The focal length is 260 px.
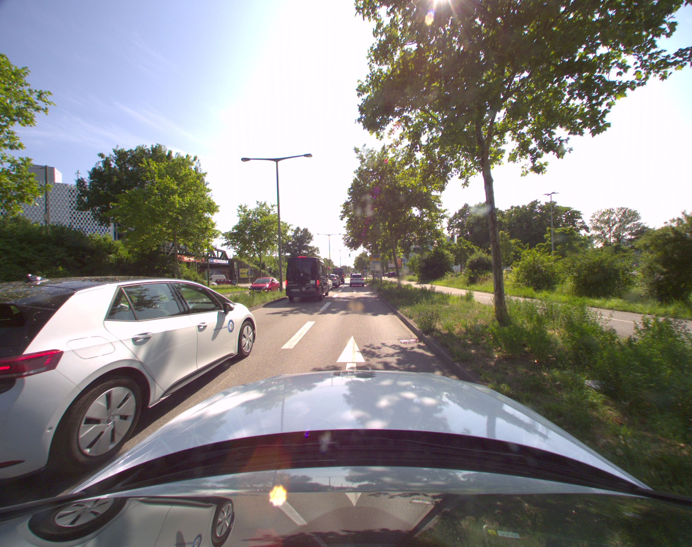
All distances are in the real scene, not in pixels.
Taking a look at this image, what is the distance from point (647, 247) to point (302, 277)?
563 inches

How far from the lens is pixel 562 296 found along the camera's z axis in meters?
12.4

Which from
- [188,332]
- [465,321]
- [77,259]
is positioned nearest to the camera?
[188,332]

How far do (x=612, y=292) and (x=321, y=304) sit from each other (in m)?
12.8

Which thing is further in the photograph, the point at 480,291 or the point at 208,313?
the point at 480,291

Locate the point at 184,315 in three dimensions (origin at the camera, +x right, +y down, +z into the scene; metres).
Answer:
(-2.11, 0.55, 3.28)

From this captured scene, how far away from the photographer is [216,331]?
153 inches

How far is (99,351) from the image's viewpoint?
7.00ft

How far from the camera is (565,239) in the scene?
40146 mm

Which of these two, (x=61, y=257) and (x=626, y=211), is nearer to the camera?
(x=61, y=257)

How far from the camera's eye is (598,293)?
1160cm

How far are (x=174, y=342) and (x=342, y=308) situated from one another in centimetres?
895

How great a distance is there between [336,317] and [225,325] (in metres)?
5.35

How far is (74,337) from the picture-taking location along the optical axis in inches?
79.6

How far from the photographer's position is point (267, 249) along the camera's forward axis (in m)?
43.9

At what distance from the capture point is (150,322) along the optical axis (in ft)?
9.05

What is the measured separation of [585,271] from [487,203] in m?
9.14

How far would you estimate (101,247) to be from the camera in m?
29.2

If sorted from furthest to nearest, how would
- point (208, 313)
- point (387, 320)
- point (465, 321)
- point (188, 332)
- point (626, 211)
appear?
1. point (626, 211)
2. point (387, 320)
3. point (465, 321)
4. point (208, 313)
5. point (188, 332)

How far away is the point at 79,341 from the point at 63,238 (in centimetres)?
3655

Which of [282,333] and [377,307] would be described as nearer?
[282,333]

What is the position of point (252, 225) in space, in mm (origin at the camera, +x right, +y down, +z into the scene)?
(-14336, -6646, 37606)

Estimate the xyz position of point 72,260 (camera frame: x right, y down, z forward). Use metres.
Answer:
(-26.75, -1.11, 24.91)
